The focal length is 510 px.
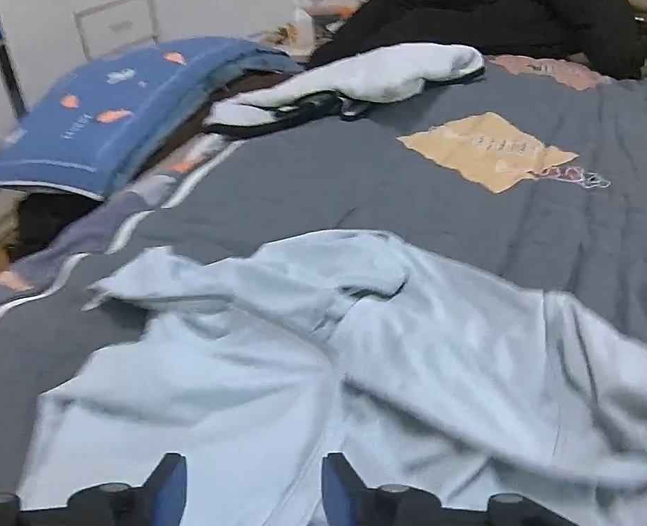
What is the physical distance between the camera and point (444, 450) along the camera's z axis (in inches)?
9.59

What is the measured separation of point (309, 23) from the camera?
1519mm

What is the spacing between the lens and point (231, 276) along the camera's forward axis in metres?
0.353

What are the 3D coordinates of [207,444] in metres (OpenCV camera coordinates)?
(-0.058, 0.091, 0.246)

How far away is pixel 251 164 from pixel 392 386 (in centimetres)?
40.2

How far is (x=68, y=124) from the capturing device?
0.836 metres

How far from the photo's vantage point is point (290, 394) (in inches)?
10.44

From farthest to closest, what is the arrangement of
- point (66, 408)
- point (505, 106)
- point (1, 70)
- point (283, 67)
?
point (1, 70) > point (283, 67) > point (505, 106) > point (66, 408)

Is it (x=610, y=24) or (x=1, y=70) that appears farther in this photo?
(x=1, y=70)

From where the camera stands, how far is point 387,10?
48.65 inches

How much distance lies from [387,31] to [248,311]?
3.429ft

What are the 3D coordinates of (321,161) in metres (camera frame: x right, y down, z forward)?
(-0.001, -0.116, 0.590)

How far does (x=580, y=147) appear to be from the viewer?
61.4 cm

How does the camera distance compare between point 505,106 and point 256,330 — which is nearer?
point 256,330

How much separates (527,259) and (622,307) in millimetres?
92

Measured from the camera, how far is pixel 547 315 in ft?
0.966

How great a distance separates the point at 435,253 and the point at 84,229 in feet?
1.197

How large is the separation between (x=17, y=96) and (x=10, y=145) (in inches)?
34.46

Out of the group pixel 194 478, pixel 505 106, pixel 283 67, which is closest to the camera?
pixel 194 478

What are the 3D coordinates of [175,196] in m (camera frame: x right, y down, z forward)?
(-0.164, -0.078, 0.564)

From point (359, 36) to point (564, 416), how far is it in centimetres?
122.0

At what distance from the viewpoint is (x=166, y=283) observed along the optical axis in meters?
0.366

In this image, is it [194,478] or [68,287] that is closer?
[194,478]
